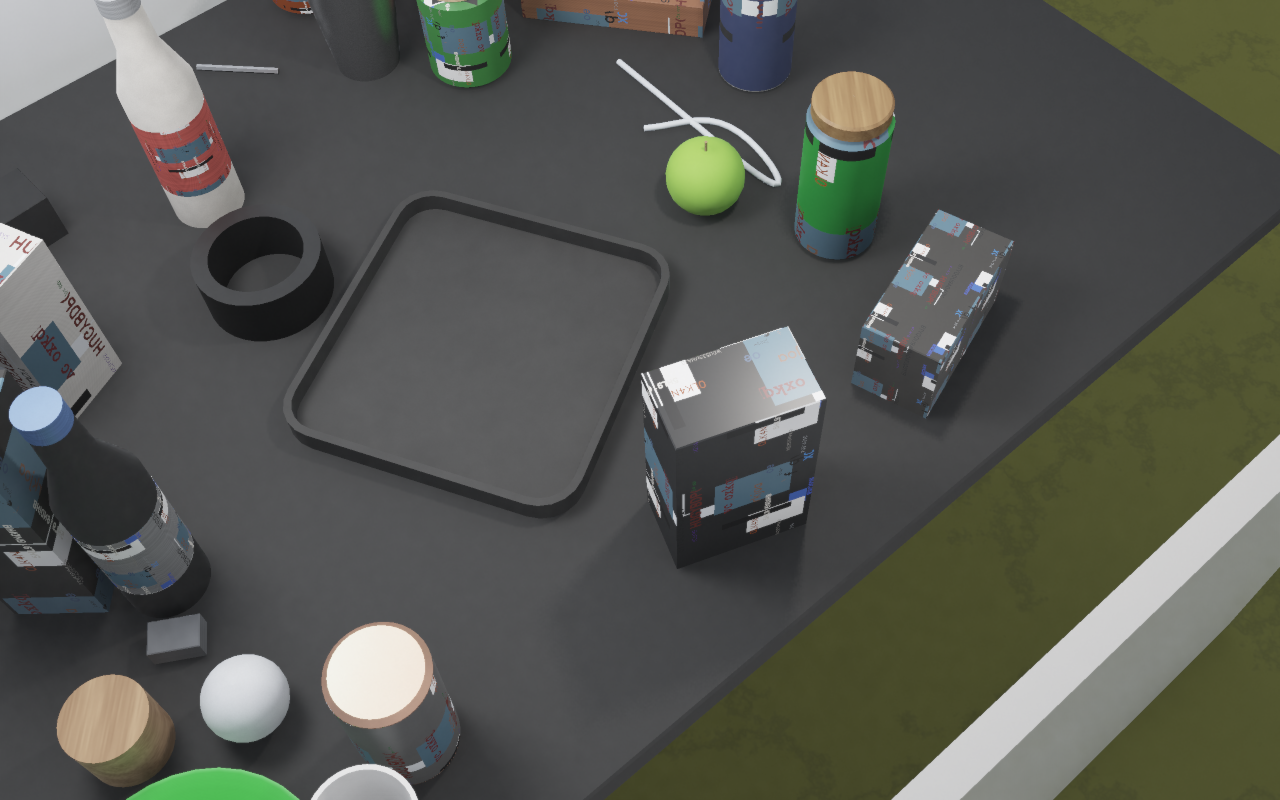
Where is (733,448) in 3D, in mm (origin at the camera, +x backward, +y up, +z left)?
(-824, -30, -58)

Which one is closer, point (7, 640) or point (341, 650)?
point (341, 650)

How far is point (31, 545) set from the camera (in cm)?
84.5

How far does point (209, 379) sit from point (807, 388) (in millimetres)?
495

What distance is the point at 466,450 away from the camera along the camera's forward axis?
99.6 centimetres

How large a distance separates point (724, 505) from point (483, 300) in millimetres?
302

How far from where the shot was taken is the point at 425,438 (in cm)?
100.3

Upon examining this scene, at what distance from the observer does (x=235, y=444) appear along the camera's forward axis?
3.308 feet

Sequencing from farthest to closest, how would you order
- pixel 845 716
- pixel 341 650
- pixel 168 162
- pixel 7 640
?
pixel 845 716 → pixel 168 162 → pixel 7 640 → pixel 341 650

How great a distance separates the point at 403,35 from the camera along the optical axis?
4.082 feet

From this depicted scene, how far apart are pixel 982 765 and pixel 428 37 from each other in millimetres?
818

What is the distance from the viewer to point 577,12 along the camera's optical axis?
123.4 centimetres

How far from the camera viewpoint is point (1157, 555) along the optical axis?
0.66 metres

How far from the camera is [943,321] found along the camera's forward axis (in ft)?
3.14

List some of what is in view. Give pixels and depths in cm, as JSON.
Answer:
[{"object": "can", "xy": [392, 700], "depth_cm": 76.9}, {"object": "cylinder", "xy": [116, 731], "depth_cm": 83.6}]

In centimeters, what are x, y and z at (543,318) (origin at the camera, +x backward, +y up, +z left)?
(-106.0, 6.5, 7.7)

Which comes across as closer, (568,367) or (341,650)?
(341,650)

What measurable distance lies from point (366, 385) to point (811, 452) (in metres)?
0.37
